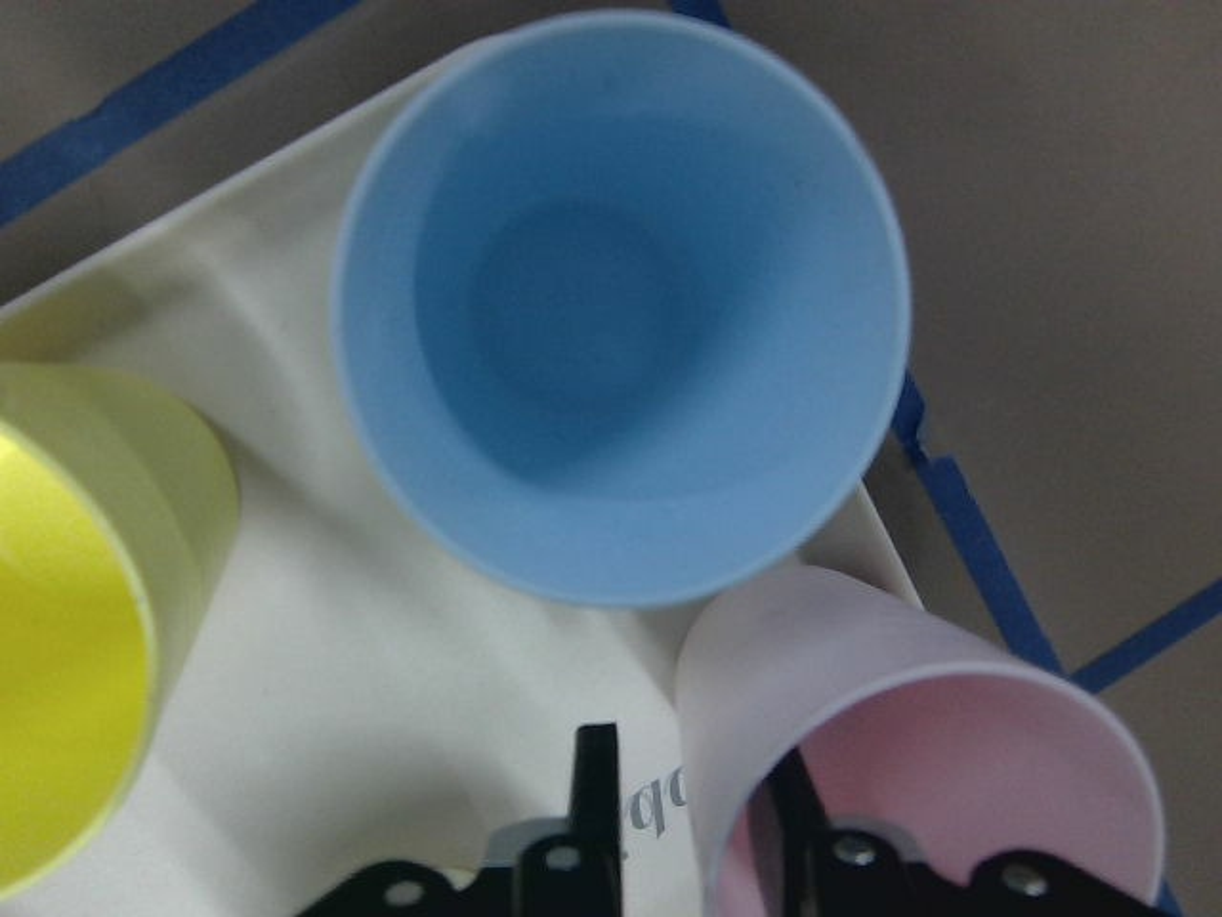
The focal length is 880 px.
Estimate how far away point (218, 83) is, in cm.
17.7
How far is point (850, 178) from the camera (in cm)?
11.7
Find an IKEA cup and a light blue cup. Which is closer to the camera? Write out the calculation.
IKEA cup: at (117, 478), depth ≈ 12.4 cm
Light blue cup: at (621, 276), depth ≈ 19.1 cm
Compare the depths: 12.4 < 19.1
Closer to the camera: IKEA cup
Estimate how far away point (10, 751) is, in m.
0.15
